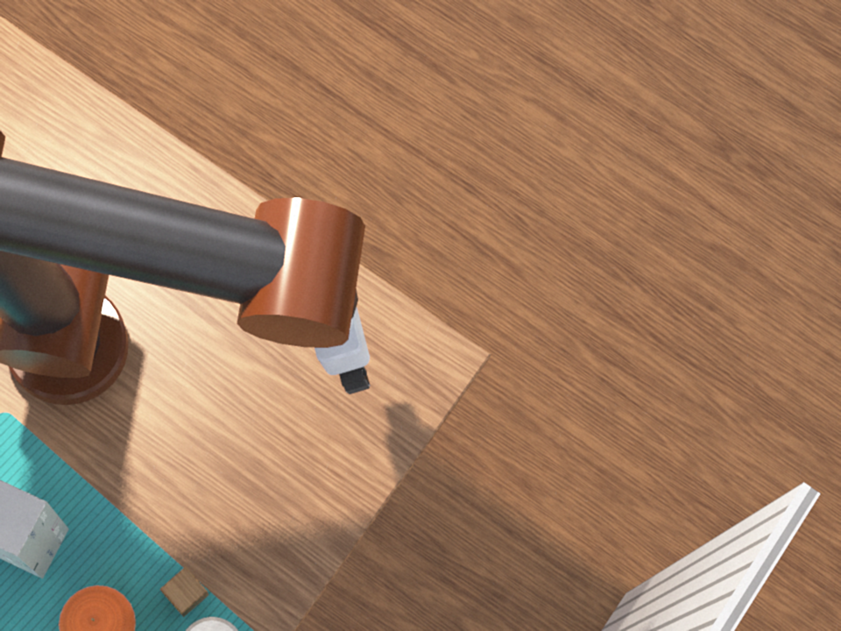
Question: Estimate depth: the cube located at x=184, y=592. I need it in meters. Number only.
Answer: 1.85

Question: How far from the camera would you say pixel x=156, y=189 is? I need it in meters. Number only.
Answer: 2.01

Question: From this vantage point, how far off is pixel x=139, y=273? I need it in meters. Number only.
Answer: 1.52

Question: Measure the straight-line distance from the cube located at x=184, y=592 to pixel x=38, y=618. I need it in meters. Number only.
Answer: 0.16

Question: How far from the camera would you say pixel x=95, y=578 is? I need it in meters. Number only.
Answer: 1.88

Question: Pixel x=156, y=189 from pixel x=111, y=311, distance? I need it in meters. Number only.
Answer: 0.17

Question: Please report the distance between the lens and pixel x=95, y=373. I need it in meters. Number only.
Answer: 1.91

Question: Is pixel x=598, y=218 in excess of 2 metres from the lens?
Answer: Yes.

